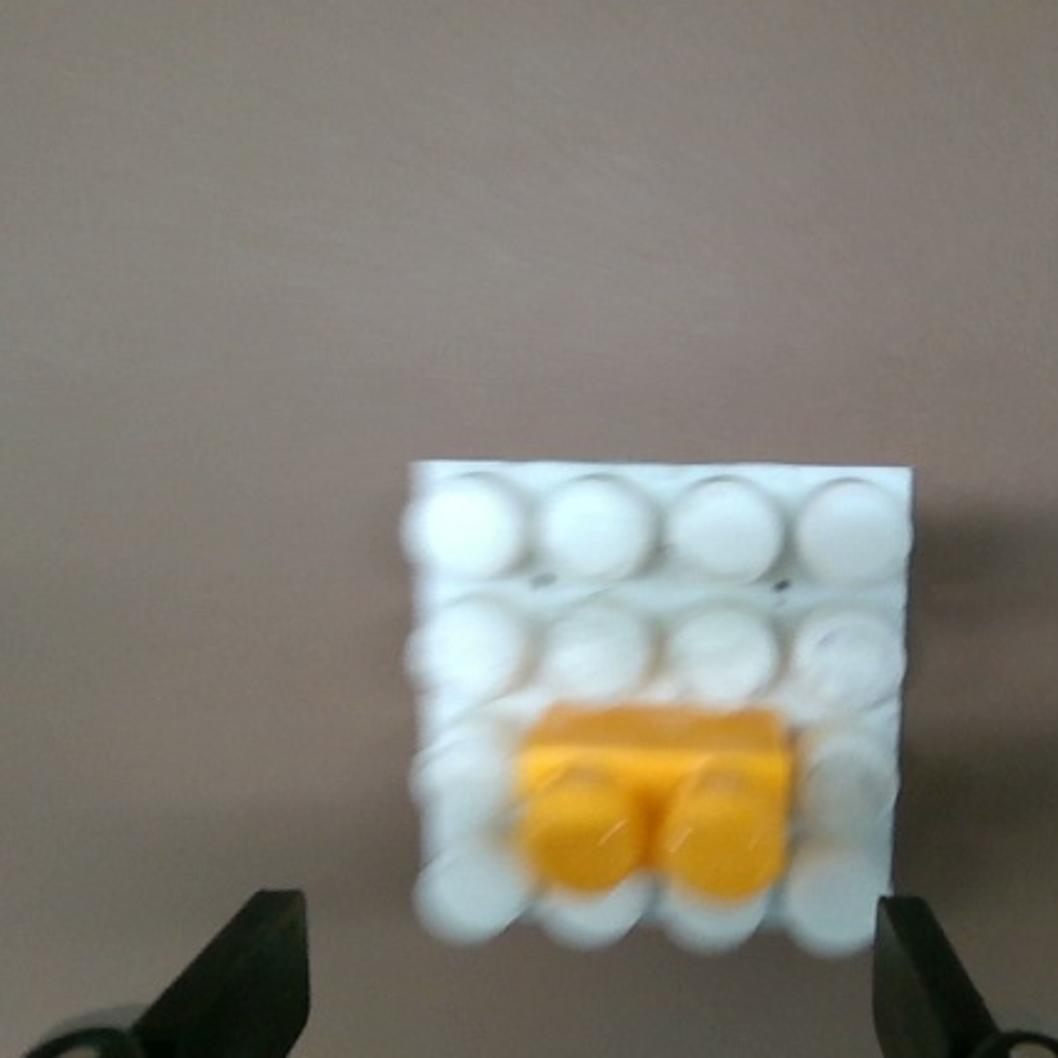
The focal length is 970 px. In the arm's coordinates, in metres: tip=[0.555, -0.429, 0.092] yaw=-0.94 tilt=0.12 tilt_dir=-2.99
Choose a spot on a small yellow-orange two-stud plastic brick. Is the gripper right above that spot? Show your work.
Small yellow-orange two-stud plastic brick: pixel (654, 798)
Spot straight below the gripper: (621, 787)
Gap right in the picture ≈ 0.007 m
Gap up in the picture ≈ -0.005 m
Picture right, in the arm's axes = (cos(yaw), sin(yaw)) = (cos(-0.94), sin(-0.94)) = (0.590, -0.808)
Picture up, in the arm's axes = (-sin(yaw), cos(yaw)) = (0.808, 0.590)
Move = gap right × picture right + gap up × picture up = 0.007 × (0.590, -0.808) + (-0.005) × (0.808, 0.590) = (0.000, -0.009) m
New position = tip + move = (0.555, -0.429) + (0.000, -0.009) = (0.555, -0.438) m
Length of the move = √(0.000² + (-0.009)²) = 0.009 m
Lined up (within 0.02 m)? 0.009 < 0.02, so yes
